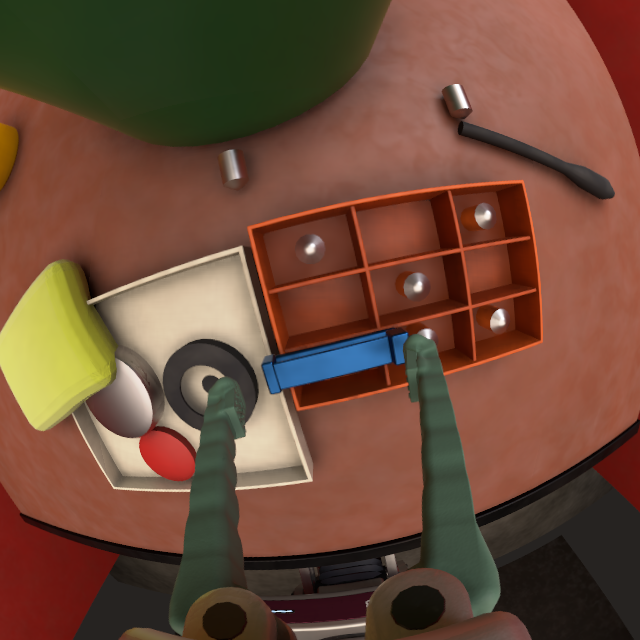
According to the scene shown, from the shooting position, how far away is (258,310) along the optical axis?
219 mm

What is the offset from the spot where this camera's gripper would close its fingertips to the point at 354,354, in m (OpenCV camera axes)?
(0.022, -0.010, 0.022)

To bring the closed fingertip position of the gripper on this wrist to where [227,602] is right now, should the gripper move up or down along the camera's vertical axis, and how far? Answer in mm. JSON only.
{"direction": "down", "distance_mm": 22}

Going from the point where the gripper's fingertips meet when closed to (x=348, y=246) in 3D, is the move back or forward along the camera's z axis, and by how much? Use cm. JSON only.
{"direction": "forward", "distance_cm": 6.2}

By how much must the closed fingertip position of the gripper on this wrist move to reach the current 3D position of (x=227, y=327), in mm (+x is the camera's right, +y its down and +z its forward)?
(-81, -26, 75)

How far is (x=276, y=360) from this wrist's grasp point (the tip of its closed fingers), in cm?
4.5

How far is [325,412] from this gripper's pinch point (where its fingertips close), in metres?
0.111

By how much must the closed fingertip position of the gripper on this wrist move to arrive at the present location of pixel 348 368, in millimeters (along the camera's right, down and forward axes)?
(18, 0, 24)

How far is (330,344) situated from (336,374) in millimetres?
22

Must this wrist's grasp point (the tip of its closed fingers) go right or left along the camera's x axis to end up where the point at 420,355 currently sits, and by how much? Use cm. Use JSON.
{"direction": "right", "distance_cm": 4.9}

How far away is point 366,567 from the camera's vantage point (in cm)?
47.2

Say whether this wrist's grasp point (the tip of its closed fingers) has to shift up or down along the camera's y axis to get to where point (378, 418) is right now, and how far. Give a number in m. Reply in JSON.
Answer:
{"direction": "down", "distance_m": 0.062}

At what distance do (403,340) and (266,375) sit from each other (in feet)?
0.305

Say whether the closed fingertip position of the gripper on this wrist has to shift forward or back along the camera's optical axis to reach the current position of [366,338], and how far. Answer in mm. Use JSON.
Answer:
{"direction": "forward", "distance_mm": 32}

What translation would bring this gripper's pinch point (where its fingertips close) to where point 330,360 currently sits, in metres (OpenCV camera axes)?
(0.006, -0.006, 0.022)

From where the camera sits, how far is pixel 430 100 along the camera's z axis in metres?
0.206

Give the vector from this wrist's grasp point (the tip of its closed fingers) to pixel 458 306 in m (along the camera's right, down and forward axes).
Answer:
(0.105, -0.043, 0.039)

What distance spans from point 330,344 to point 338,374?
0.022 metres

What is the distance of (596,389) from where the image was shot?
0.271m

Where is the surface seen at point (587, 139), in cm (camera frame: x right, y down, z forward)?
(32.5, -22.0, 20.3)
